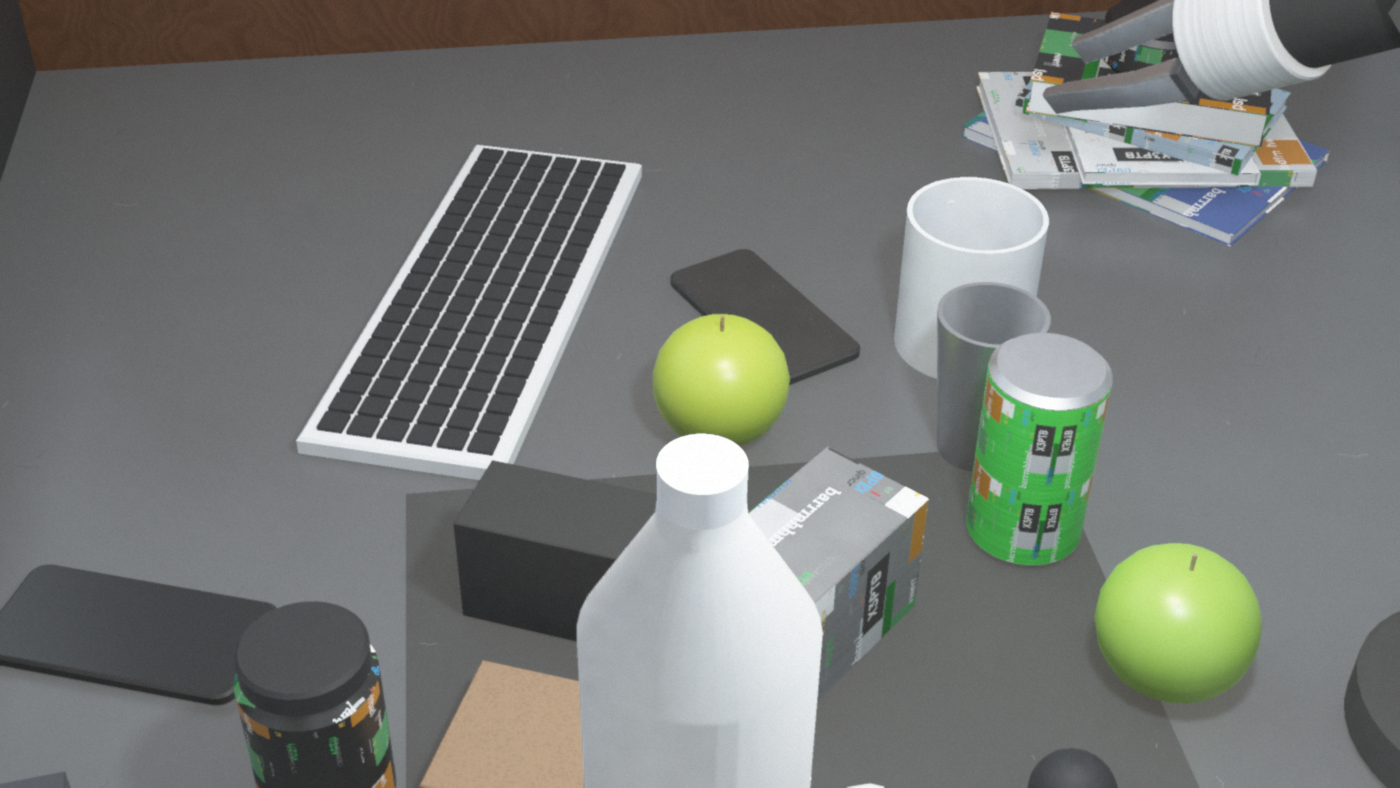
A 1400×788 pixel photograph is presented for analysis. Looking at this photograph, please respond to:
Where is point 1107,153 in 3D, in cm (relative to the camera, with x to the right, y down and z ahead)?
(30.1, -17.8, 127.0)

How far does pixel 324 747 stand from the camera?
775mm

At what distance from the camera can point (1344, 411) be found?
1.09 metres

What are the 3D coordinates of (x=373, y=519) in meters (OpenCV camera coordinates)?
(-0.190, 0.073, 1.001)

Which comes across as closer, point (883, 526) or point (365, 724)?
point (365, 724)

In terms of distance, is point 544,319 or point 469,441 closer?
point 469,441

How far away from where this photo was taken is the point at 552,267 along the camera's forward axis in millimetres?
1182

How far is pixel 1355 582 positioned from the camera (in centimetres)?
97.0

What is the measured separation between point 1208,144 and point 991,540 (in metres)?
0.44

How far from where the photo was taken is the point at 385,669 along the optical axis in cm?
91.0

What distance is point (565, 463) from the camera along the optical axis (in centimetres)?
104.2

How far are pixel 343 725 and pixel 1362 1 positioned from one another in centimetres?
65.0

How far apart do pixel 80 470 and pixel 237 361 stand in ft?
0.43

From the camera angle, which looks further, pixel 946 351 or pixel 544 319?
pixel 544 319

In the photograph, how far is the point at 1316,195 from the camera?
1.29 metres

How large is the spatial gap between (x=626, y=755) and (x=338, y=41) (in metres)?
0.98

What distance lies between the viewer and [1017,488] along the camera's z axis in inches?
36.93
